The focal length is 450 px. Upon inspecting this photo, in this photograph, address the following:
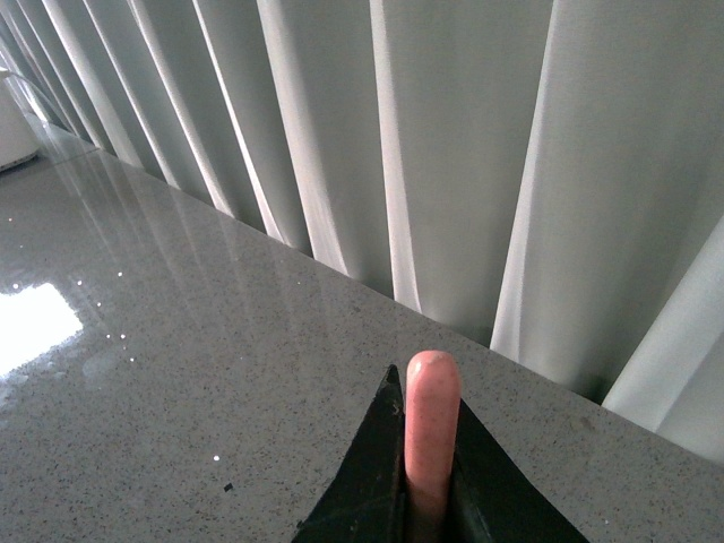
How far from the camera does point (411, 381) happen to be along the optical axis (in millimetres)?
71

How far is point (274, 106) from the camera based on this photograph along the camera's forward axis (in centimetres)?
53.8

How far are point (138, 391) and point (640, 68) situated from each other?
1.743ft

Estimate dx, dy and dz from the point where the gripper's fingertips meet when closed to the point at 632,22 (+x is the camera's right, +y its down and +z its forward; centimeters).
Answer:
(13.8, -16.0, 13.9)

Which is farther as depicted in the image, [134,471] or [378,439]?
[134,471]

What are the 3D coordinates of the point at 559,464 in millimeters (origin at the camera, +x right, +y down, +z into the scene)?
(169, 160, 383)

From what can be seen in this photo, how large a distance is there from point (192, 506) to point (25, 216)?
0.779 meters

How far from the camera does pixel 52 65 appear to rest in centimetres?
98.8

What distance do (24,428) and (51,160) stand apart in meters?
0.880

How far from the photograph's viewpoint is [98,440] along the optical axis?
0.449 m

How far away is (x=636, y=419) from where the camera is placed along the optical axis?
399 mm

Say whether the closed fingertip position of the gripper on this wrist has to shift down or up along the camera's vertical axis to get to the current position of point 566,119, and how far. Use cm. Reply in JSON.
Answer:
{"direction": "up", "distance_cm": 12.0}

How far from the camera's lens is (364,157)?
1.571 ft

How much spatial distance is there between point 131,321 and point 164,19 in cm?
38.9

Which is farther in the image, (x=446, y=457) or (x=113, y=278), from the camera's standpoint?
(x=113, y=278)

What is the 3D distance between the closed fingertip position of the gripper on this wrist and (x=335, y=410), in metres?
0.365

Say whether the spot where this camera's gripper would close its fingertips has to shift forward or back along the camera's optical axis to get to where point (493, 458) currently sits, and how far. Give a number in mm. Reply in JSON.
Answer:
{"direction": "back", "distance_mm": 31}

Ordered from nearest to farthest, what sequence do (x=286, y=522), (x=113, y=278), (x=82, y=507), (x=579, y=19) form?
(x=579, y=19), (x=286, y=522), (x=82, y=507), (x=113, y=278)

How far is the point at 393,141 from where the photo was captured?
39.6cm

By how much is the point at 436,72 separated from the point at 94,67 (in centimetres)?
78.8

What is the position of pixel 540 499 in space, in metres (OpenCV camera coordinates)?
(0.025, 0.031, 0.063)

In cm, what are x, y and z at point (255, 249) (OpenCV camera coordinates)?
(-16.2, -4.2, 68.4)

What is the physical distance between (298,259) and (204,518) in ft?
1.177

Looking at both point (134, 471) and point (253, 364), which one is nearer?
point (134, 471)

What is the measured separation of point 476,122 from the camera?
1.198 ft

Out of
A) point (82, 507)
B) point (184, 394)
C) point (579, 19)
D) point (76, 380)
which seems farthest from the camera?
point (76, 380)

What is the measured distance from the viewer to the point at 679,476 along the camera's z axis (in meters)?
0.363
